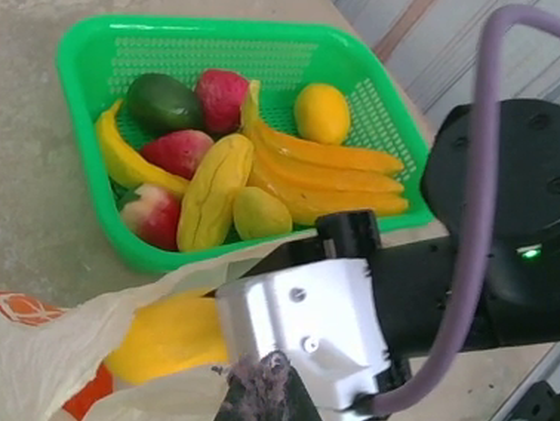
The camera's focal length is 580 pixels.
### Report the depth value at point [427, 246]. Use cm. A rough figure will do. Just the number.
28

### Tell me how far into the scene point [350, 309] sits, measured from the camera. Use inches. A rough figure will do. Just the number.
10

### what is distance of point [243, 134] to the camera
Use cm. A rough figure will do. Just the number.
56

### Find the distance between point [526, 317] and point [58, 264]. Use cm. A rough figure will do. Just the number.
39

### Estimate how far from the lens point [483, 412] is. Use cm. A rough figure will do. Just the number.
63

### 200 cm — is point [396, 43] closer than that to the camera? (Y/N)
Y.

